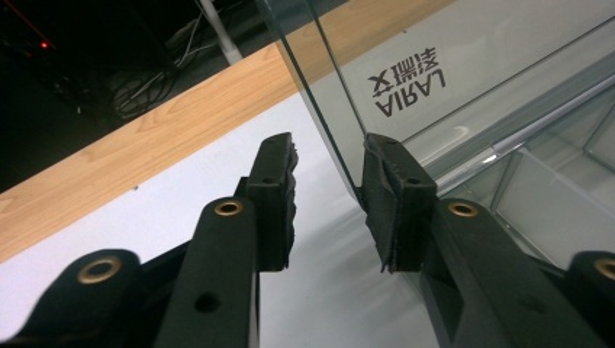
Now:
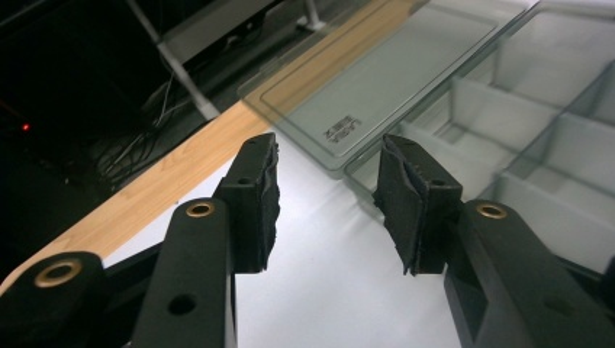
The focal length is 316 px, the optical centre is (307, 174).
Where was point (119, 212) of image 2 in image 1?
[76, 177]
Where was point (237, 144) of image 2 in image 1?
[237, 113]
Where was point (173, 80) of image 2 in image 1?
[202, 18]
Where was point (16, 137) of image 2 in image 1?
[32, 55]
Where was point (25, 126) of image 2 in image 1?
[43, 44]
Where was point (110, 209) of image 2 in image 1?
[67, 171]
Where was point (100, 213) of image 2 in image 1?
[55, 174]
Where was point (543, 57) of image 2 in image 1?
out of view
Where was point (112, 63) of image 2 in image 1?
out of view
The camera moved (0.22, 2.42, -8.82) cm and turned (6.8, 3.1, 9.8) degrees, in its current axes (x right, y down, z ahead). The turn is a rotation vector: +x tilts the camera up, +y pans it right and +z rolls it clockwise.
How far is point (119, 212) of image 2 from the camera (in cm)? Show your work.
In image 1: (76, 177)
Lens distortion: small
Without the rotation = (76, 177) rotated by (-6.8, -3.1, -9.8) degrees = (52, 259)
Disparity in x = 52 − 119 = -67 px
Pixels from centre = 52 − 307 = -255 px
Depth = (focal length × move right − pixels from centre × move ahead) / disparity = (316 × 0.22 − (-255) × (-8.82)) / (-67) = (69.52 − 2249.1) / (-67) = -2179.58 / (-67) = 32.5 cm
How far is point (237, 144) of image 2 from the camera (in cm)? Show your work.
In image 1: (237, 113)
Lens distortion: small
Without the rotation = (237, 113) rotated by (-6.8, -3.1, -9.8) degrees = (214, 165)
Disparity in x = 214 − 237 = -23 px
Pixels from centre = 214 − 307 = -93 px
Depth = (focal length × move right − pixels from centre × move ahead) / disparity = (316 × 0.22 − (-93) × (-8.82)) / (-23) = (69.52 − 820.26) / (-23) = -750.74 / (-23) = 32.6 cm
